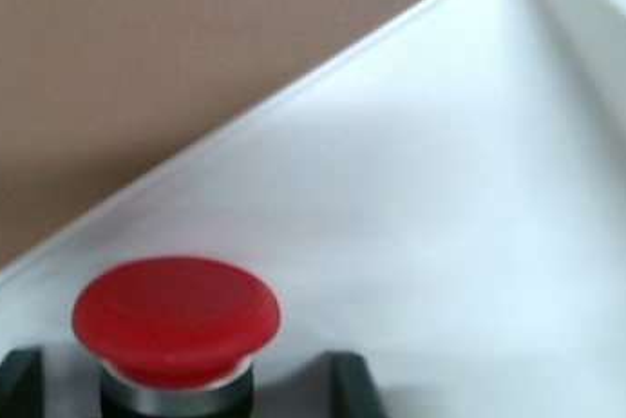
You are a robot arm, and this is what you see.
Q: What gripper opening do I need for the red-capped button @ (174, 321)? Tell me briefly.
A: It measures about 4.3 centimeters.
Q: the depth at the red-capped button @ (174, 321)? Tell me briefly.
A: The depth is 14.3 centimeters.
